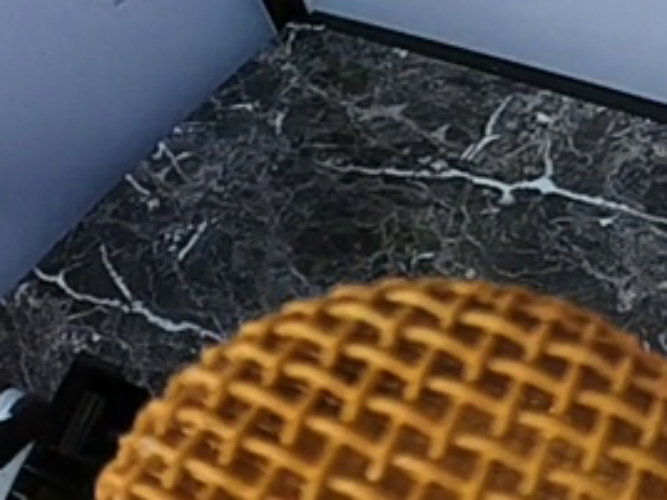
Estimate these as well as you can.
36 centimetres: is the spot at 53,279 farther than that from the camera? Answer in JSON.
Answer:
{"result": true}
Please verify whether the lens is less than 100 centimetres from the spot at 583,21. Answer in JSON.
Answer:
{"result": true}
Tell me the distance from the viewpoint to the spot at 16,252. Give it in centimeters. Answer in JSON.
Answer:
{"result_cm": 76.2}
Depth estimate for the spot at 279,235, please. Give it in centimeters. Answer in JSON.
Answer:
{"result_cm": 63.8}
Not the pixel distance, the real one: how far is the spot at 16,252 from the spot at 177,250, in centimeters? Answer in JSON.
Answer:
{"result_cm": 19.8}
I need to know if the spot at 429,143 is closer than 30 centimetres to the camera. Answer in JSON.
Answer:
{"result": false}
